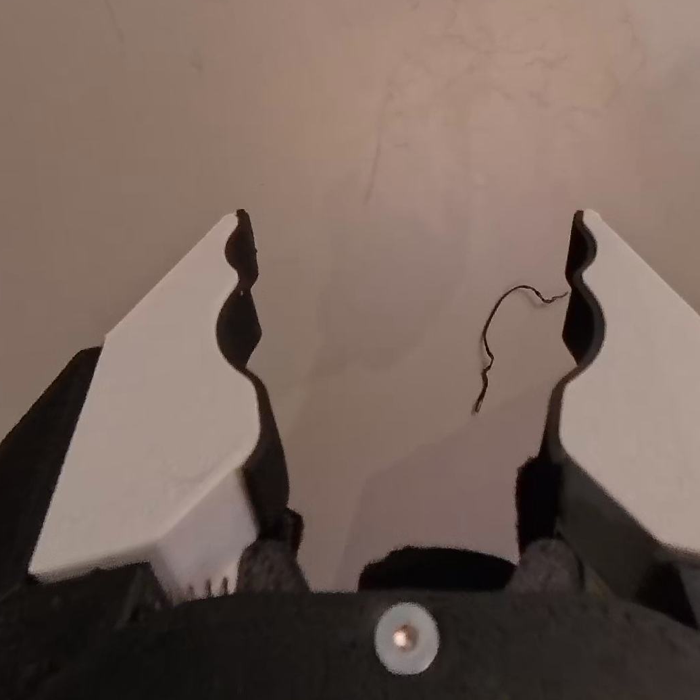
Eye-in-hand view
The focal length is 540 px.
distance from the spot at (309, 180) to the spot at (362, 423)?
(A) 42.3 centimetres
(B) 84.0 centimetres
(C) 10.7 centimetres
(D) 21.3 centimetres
(C) 10.7 centimetres
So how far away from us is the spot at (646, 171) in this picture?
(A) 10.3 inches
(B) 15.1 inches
(A) 10.3 inches
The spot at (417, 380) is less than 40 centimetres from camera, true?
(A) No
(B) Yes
(B) Yes
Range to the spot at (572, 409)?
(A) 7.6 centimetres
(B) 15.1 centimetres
(A) 7.6 centimetres
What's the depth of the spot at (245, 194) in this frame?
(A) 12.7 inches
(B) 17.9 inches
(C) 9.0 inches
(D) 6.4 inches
(C) 9.0 inches
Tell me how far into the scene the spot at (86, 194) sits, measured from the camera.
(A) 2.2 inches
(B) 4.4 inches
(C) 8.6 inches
(C) 8.6 inches
